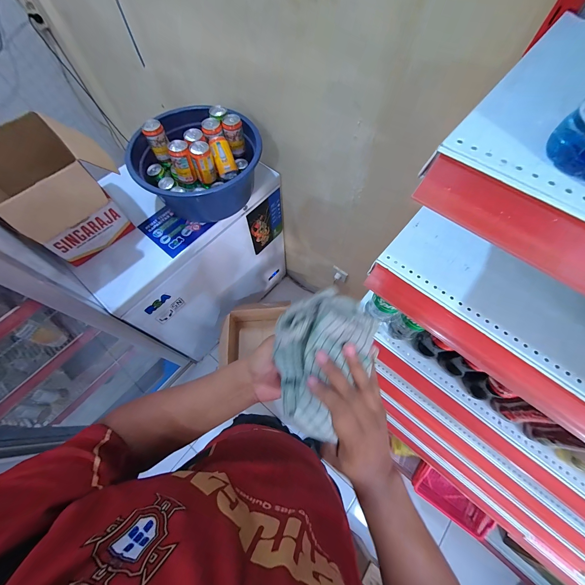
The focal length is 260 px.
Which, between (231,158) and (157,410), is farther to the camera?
(231,158)

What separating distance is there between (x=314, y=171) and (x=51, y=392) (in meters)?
1.273

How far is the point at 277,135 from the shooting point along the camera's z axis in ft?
3.130

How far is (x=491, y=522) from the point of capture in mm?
1071

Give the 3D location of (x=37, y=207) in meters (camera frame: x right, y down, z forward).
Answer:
(-0.652, -0.218, 0.672)

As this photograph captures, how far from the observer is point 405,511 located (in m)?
0.325

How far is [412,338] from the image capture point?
55.5 cm

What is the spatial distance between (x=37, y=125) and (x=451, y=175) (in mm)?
1132

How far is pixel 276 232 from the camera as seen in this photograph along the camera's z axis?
4.370 feet

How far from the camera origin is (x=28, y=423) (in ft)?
3.217

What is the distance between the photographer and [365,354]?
1.042 ft

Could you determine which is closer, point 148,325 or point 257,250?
point 148,325

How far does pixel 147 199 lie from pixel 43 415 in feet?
3.039

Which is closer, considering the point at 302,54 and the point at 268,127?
the point at 302,54

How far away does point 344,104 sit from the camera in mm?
687

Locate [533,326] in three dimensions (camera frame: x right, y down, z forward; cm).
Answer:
(30.5, 4.3, 33.3)

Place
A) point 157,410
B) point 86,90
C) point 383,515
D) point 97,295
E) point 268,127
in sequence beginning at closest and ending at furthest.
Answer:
1. point 383,515
2. point 157,410
3. point 97,295
4. point 268,127
5. point 86,90

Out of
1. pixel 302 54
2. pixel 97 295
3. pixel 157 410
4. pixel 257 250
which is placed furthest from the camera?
pixel 257 250

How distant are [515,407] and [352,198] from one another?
2.422 ft

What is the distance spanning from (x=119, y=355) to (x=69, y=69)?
5.910ft

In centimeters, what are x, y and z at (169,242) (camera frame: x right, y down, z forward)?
(-43.7, -17.7, 93.6)

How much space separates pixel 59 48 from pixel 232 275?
167.7 cm

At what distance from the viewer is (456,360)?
0.504m
